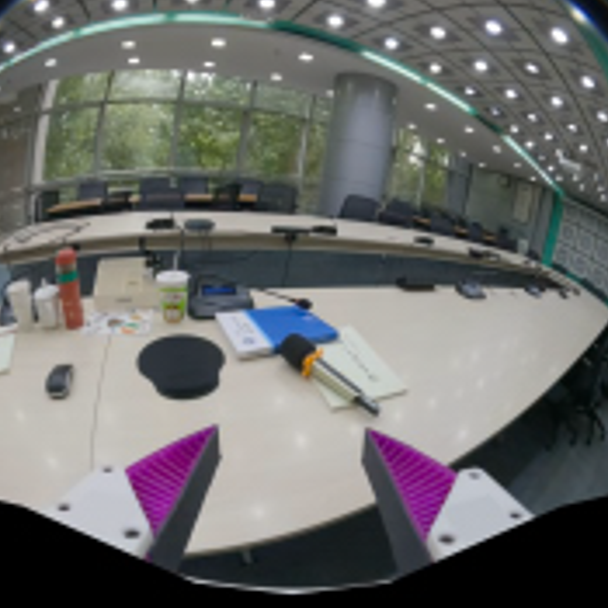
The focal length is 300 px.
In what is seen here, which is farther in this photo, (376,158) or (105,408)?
(376,158)

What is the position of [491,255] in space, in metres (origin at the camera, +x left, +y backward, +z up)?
(-2.357, -3.258, 0.636)

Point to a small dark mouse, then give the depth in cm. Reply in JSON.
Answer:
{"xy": [57, 380], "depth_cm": 45.7}

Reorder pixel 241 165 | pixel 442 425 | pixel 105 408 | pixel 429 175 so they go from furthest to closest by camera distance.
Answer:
pixel 429 175 > pixel 241 165 > pixel 442 425 > pixel 105 408

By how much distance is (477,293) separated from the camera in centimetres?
149.9

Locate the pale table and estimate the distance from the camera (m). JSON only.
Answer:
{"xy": [460, 366], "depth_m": 0.829}

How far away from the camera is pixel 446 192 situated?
785.5 cm

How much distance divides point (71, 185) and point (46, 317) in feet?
16.54

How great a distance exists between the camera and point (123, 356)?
629 millimetres

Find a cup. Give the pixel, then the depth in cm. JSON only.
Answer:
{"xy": [171, 290], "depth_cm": 74.4}

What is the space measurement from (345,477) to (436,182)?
28.498 ft

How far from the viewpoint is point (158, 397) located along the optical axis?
1.760ft

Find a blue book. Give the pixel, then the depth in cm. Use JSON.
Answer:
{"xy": [269, 328], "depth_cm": 81.5}

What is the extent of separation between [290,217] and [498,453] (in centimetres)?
263.6

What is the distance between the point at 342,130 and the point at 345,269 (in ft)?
8.50

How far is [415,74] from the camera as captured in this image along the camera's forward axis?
3.29 m

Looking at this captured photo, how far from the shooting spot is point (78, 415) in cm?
43.1

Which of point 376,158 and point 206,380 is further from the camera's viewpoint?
point 376,158

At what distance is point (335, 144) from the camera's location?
414.3 cm

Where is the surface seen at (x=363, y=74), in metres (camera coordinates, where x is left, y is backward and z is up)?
(-0.928, -3.541, 3.489)

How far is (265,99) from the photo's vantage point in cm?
482.7
